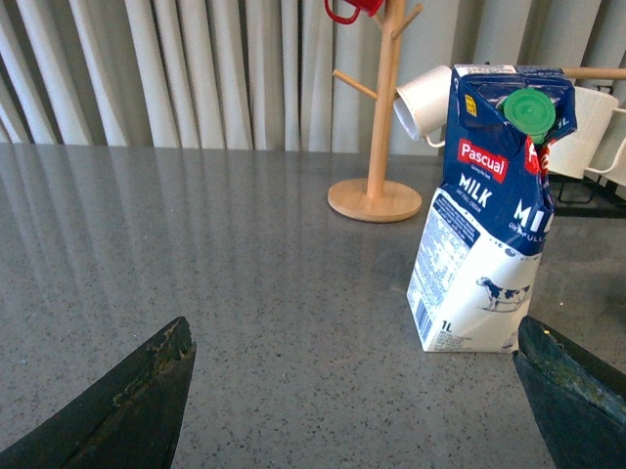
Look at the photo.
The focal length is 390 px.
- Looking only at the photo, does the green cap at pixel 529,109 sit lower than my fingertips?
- No.
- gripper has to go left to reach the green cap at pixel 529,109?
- no
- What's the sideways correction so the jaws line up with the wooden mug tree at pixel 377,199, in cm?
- Best guess: 7.8 centimetres right.
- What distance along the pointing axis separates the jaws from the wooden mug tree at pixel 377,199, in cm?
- 40.6 centimetres forward.
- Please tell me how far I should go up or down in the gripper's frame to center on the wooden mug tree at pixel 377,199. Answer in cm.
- You'd move 14.6 centimetres down.
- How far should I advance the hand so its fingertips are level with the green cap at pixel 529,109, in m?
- Close to 0.149 metres.
